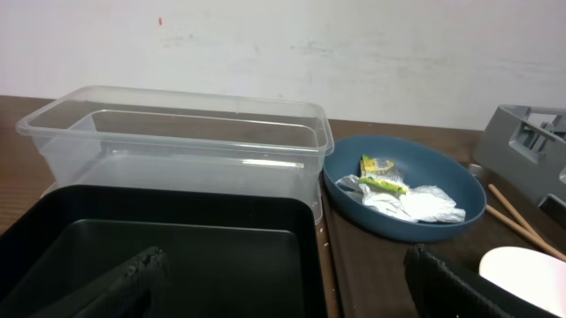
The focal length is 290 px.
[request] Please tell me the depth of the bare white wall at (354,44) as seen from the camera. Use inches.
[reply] 21.7 inches
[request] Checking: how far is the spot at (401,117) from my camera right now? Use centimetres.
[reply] 63.0 centimetres
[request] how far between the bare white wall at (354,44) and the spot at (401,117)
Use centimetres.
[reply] 19.5 centimetres
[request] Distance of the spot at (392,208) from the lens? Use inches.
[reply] 13.0 inches
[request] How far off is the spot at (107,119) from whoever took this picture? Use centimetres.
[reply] 40.1 centimetres
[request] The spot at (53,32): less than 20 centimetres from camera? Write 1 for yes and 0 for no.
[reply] 0
